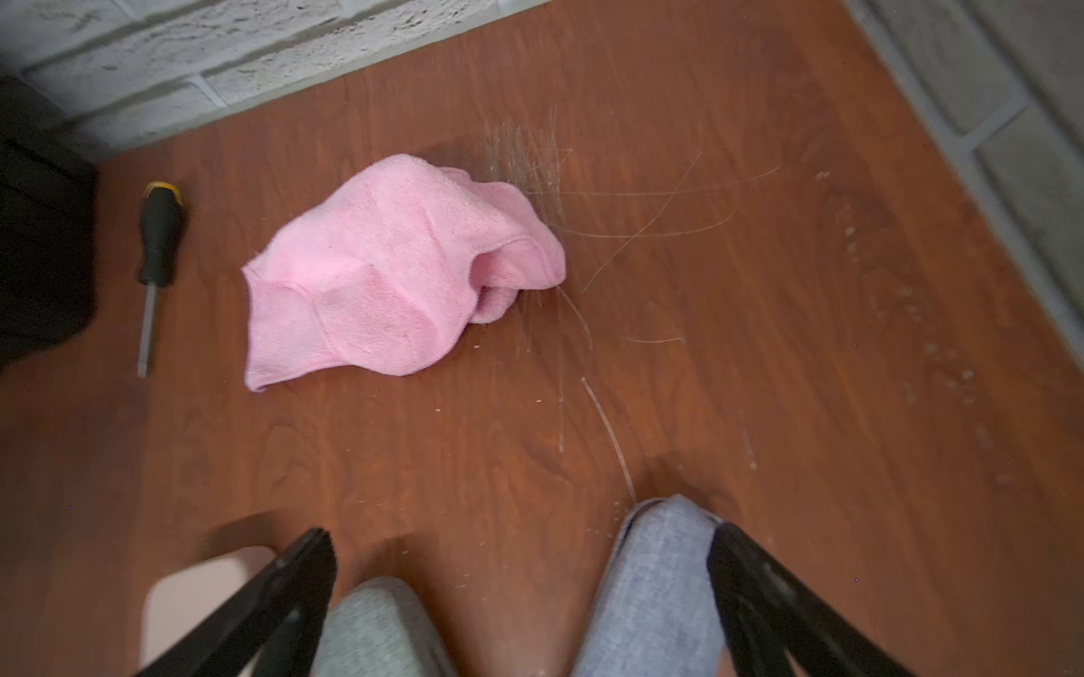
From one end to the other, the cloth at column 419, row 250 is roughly 229 millimeters.
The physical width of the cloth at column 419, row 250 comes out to 126 millimeters.
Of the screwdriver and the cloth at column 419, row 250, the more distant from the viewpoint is the screwdriver.
